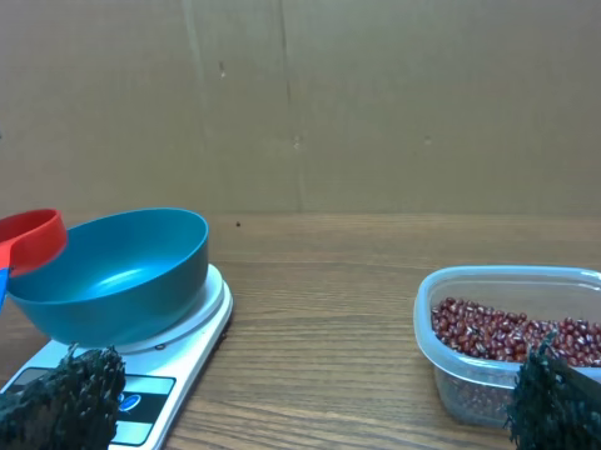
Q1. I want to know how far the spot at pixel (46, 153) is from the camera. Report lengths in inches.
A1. Estimated at 28.8 inches.

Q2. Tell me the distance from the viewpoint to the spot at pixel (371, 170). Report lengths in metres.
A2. About 0.600 metres from the camera.

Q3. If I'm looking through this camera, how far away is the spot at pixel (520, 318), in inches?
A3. 12.6 inches, roughly.

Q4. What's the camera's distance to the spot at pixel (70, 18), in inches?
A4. The camera is 24.1 inches from the spot at pixel (70, 18).

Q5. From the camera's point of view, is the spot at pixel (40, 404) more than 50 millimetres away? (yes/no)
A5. Yes

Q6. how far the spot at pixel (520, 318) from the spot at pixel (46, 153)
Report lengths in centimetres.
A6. Straight line: 77.1 centimetres.

